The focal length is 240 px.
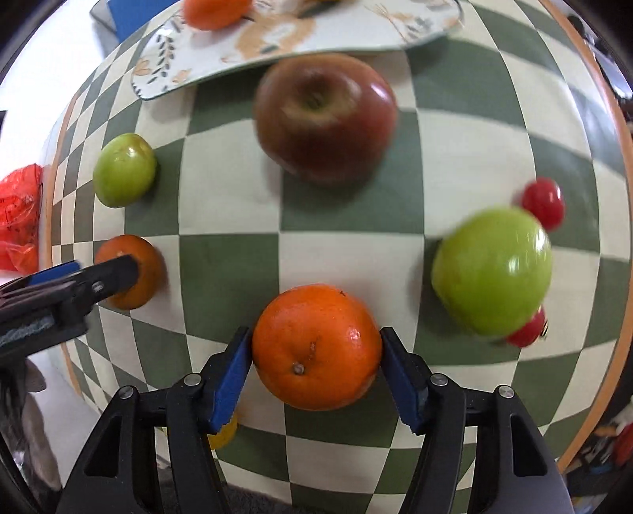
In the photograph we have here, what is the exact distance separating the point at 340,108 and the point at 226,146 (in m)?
0.100

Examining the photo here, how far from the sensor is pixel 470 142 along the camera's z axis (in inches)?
4.16

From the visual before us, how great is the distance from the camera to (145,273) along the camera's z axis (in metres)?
0.135

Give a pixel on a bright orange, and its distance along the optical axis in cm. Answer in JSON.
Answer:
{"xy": [317, 346], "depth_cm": 8.8}

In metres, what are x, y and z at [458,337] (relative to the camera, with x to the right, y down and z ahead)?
(0.084, 0.040, 0.121)

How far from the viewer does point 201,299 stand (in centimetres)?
15.7

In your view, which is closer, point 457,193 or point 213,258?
point 457,193

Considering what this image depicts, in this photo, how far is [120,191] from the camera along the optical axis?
12.8 centimetres

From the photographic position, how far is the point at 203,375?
0.073 m

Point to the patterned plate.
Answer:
(276, 40)

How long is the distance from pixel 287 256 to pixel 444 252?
3.32 inches

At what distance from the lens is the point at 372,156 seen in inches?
3.52

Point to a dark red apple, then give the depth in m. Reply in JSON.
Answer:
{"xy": [325, 116], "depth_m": 0.073}

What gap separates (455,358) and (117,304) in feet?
0.736

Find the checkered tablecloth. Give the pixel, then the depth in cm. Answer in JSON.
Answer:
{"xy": [228, 252], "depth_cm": 14.8}

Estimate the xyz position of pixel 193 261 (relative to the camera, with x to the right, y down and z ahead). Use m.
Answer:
(-0.084, -0.005, 0.155)

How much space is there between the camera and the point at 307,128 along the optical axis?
75 millimetres

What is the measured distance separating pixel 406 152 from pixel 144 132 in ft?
0.718

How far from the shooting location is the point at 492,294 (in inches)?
2.94

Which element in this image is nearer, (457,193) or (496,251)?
(496,251)

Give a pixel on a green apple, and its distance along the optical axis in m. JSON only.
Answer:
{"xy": [492, 271], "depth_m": 0.074}

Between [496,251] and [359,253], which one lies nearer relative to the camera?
[496,251]
